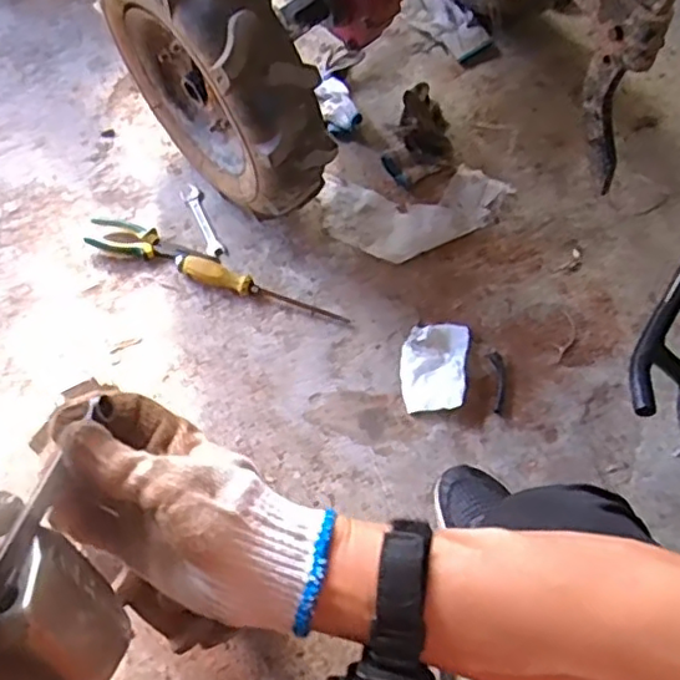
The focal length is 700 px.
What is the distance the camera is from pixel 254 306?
3.701 ft

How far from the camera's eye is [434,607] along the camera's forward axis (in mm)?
355

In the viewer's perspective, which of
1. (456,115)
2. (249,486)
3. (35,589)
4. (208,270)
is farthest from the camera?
(456,115)

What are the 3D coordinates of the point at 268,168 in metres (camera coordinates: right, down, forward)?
(-0.092, -0.220, 0.897)

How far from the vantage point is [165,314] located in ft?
3.637

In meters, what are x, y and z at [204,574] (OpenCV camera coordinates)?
(-0.072, 0.125, 0.371)

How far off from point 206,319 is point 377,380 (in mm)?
290

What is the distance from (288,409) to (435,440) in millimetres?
225

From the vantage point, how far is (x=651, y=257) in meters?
1.263

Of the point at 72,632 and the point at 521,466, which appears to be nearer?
the point at 72,632

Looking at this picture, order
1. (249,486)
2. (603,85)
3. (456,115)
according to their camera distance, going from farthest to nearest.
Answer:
(456,115)
(603,85)
(249,486)

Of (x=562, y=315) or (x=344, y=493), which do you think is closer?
(x=344, y=493)

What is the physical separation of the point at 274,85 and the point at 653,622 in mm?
679

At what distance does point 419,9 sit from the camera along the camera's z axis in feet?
4.501

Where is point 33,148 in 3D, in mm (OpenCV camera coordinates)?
(-547, -341, 1243)

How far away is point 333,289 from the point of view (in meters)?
1.147

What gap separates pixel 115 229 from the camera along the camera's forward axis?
1.152 m

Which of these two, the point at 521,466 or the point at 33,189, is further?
the point at 33,189

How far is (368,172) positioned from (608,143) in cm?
49.6

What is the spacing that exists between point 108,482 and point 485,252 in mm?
925

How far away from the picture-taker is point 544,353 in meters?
1.123

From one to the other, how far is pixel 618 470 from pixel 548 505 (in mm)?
637

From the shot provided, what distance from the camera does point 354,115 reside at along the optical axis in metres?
1.238
